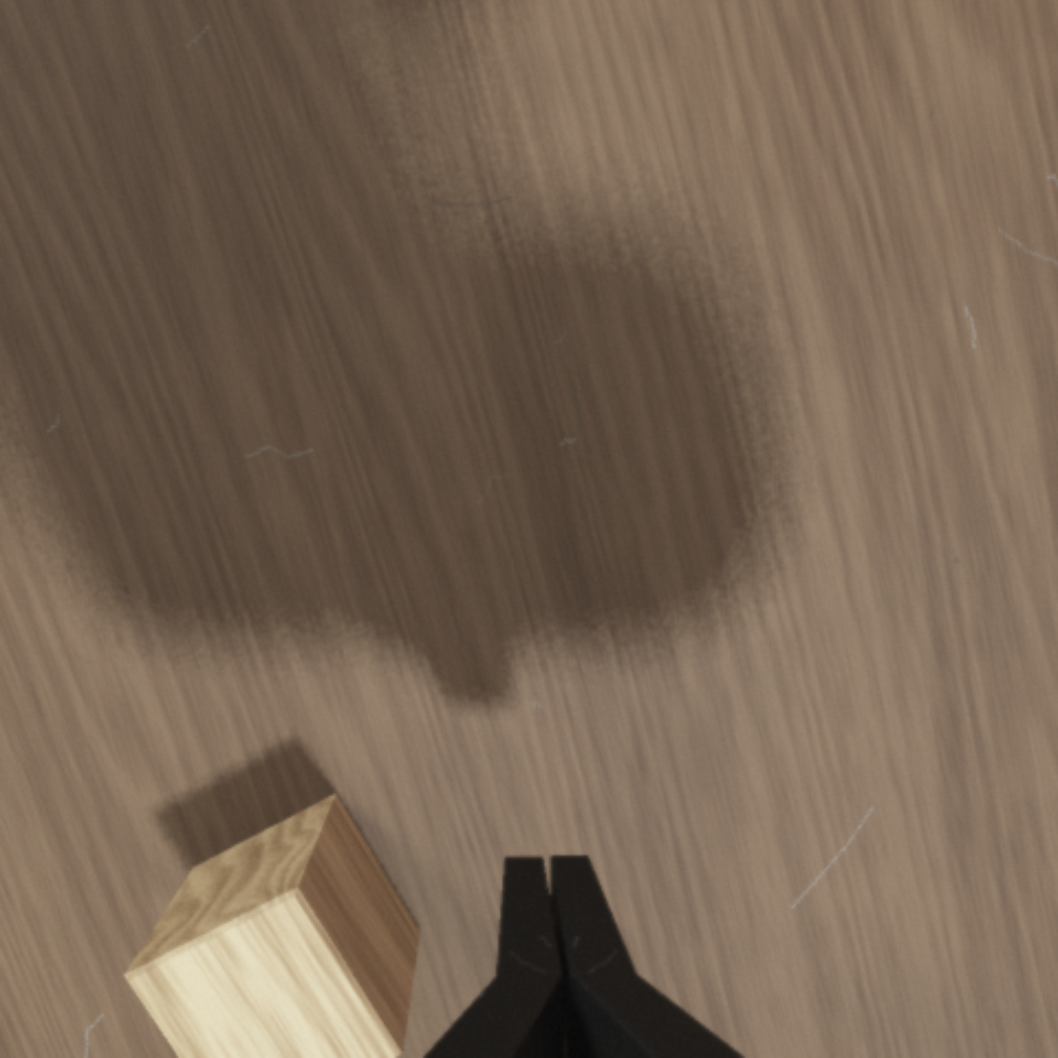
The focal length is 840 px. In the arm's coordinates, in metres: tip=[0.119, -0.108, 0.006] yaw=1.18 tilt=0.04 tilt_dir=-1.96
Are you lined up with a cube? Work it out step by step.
Cube: at (283, 948)
Spot straight below the gripper: (532, 755)
Gap right in the image: about -0.042 m
Gap up in the image: about -0.018 m
Image right, in the arm's axes = (cos(yaw), sin(yaw)) = (cos(1.18), sin(1.18)) = (0.381, 0.925)
Image up, in the arm's axes = (-sin(yaw), cos(yaw)) = (-0.925, 0.381)
Move = gap right * image right + gap up * image up = -0.042 * (0.381, 0.925) + (-0.018) * (-0.925, 0.381) = (0.001, -0.046) m
Goal = tip + move = (0.119, -0.108) + (0.001, -0.046) = (0.120, -0.154) m
Distance to move = sqrt(0.001^2 + (-0.046)^2) = 0.046 m
Lined up (within 0.02 m)? 0.046 >= 0.02, so no
